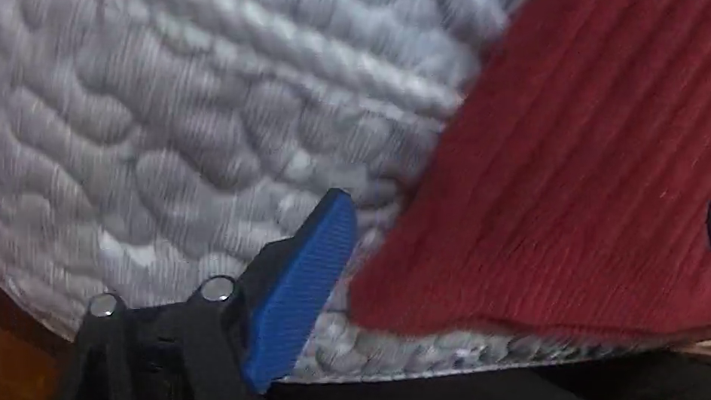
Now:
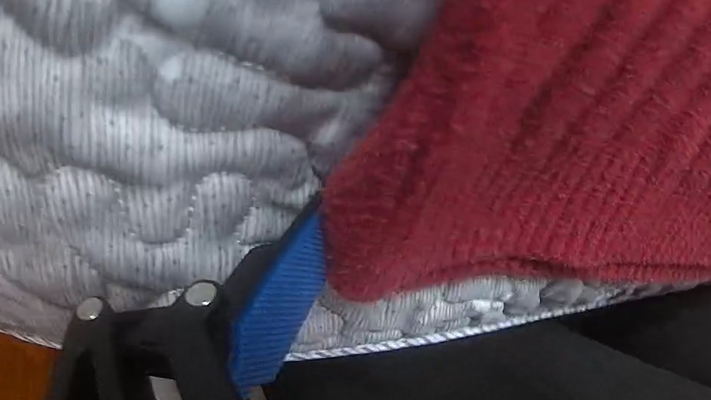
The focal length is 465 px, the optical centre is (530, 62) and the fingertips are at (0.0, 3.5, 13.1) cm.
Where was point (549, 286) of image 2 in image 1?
[513, 341]
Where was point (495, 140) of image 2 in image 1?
[468, 230]
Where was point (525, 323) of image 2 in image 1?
[497, 369]
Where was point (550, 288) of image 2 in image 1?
[514, 343]
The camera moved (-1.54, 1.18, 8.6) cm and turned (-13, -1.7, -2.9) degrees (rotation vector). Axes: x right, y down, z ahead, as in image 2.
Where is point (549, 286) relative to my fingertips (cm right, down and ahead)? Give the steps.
In image 1: (513, 341)
Lens distortion: too large to triangulate
Depth by eye ≈ 18.8 cm
Right of the camera ≈ 0.8 cm
Down from the camera ≈ 9.9 cm
From the fingertips = (right, down, depth) − fingertips = (0.8, 9.9, 18.8) − (0.0, 3.5, 13.1) = (0.8, 6.4, 5.7) cm
Is that point where the fingertips would close? no
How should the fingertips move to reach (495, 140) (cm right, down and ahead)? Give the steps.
In image 1: (468, 230)
Lens distortion: too large to triangulate
Depth by eye ≈ 11.9 cm
Right of the camera = (x − centre x) × depth / focal length = (495 − 530) × 11.9 / 465 = -0.9 cm
Down from the camera = (y − centre y) × depth / focal length = (140 − 62) × 11.9 / 465 = 2.0 cm
From the fingertips = (right, down, depth) − fingertips = (-0.9, 2.0, 11.9) − (0.0, 3.5, 13.1) = (-0.9, -1.5, -1.2) cm
Is that point where the fingertips would close? maybe
